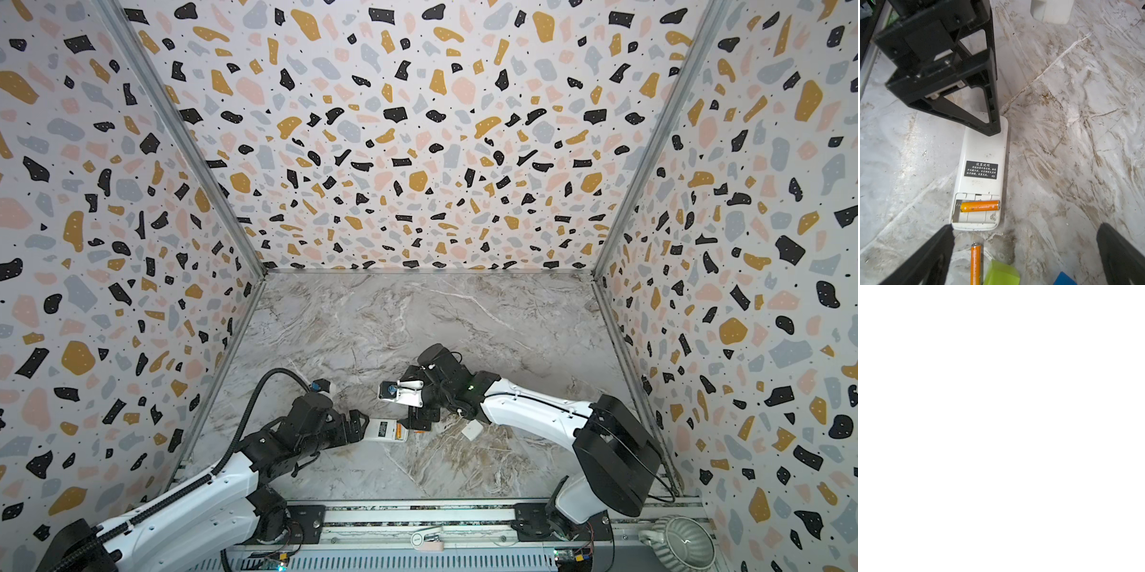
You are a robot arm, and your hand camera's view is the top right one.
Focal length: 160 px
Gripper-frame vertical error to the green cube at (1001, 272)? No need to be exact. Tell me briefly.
Estimate: 4 inches down.

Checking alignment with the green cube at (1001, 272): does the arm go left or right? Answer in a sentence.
For the green cube at (1001, 272), it's left.

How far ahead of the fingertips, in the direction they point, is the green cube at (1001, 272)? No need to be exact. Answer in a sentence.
I'd say 1 inch.

